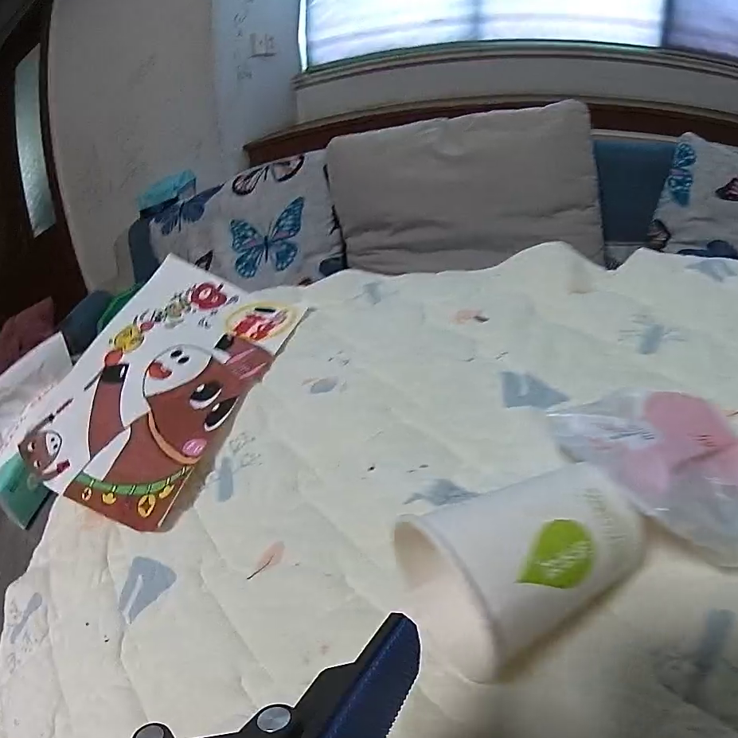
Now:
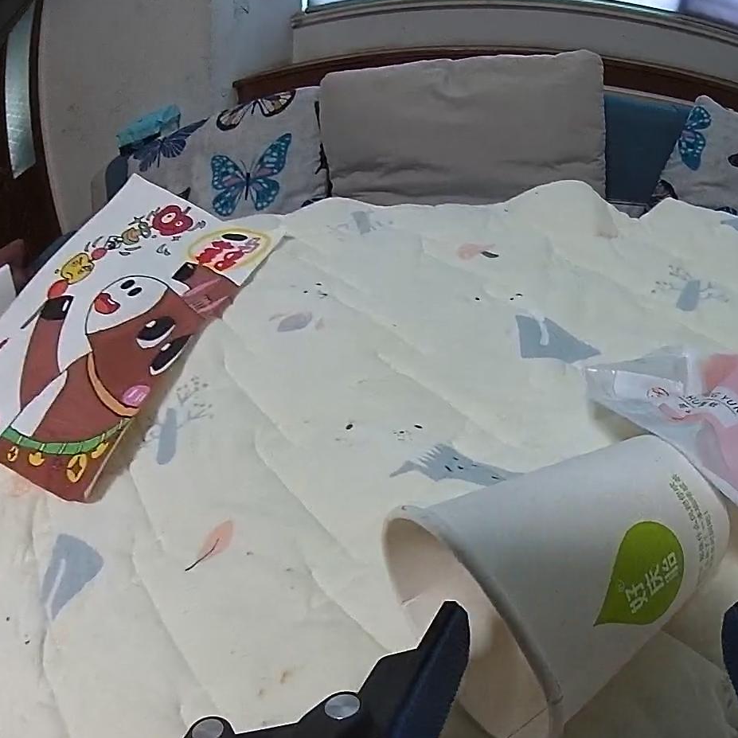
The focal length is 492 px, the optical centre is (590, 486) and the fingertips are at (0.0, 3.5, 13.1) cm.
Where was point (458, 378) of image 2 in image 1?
[453, 426]
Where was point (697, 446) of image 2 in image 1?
[616, 467]
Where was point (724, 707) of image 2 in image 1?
[656, 668]
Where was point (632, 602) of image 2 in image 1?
[548, 571]
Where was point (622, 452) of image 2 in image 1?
[555, 475]
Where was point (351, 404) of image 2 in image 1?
[371, 450]
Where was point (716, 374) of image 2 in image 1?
[647, 409]
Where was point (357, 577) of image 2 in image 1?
[378, 577]
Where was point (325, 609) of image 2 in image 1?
[355, 601]
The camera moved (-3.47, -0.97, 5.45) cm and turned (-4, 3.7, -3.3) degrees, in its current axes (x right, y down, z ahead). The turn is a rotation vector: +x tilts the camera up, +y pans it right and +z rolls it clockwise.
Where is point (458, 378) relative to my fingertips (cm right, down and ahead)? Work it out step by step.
In image 1: (453, 426)
Lens distortion: small
Corrected for the turn = (453, 426) rotated by (4, -3.7, 3.3) degrees = (421, 380)
Disparity in x = 421 − 458 = -37 px
Pixels from centre = 421 − 590 = -169 px
Depth = (focal length × move right − pixels from centre × move ahead) / disparity = (492 × (-3.47) − (-169) × 5.45) / (-37) = (-1707.24 − (-921.05)) / (-37) = -786.19 / (-37) = 21.2 cm
Right of the camera ≈ -6.0 cm
Down from the camera ≈ -4.9 cm
From the fingertips = (right, down, depth) − fingertips = (-6.0, -4.9, 21.2) − (0.0, 3.5, 13.1) = (-6.0, -8.4, 8.1) cm
Between the fingers? no
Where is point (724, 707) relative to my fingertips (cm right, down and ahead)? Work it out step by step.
In image 1: (656, 668)
Lens distortion: too large to triangulate
Depth by eye ≈ 14.6 cm
Right of the camera ≈ 4.4 cm
Down from the camera ≈ 7.3 cm
From the fingertips = (right, down, depth) − fingertips = (4.4, 7.3, 14.6) − (0.0, 3.5, 13.1) = (4.4, 3.8, 1.5) cm
Between the fingers? no
